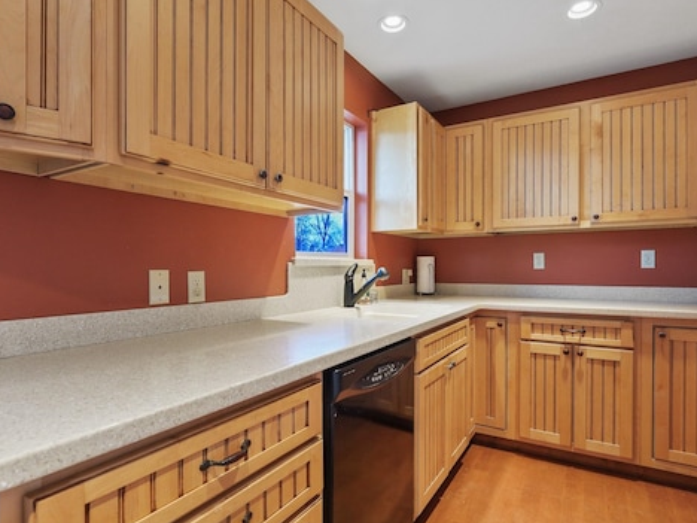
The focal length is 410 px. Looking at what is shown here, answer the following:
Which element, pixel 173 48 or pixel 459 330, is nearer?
pixel 173 48

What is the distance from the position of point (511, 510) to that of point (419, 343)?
984mm

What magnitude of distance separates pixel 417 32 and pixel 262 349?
1965 mm

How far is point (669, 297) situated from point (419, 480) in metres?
2.09

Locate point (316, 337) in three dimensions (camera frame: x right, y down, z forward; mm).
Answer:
(-106, 253, 1366)

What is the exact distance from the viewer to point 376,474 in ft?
4.39

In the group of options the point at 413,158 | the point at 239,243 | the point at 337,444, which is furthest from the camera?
the point at 413,158

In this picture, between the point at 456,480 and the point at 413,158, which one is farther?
the point at 413,158

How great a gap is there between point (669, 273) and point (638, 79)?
1274 millimetres

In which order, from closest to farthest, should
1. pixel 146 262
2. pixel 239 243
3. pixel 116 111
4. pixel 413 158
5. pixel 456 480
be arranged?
pixel 116 111 → pixel 146 262 → pixel 239 243 → pixel 456 480 → pixel 413 158

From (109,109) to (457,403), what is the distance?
2019 mm

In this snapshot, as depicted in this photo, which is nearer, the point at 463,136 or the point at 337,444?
the point at 337,444

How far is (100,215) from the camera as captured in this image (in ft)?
4.09

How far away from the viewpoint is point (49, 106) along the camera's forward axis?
867 mm

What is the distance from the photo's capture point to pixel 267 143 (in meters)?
1.40

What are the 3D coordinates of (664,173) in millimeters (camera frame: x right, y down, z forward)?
(1838, -508, 2423)

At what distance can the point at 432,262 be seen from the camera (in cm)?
323

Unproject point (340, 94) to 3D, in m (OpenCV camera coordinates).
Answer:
(-0.04, -0.72, 1.81)

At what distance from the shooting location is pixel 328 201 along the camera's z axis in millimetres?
1731

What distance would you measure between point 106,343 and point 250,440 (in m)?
0.63

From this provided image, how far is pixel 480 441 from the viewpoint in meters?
2.66

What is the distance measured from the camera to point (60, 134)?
2.90ft

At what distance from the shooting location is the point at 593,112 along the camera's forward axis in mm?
2603
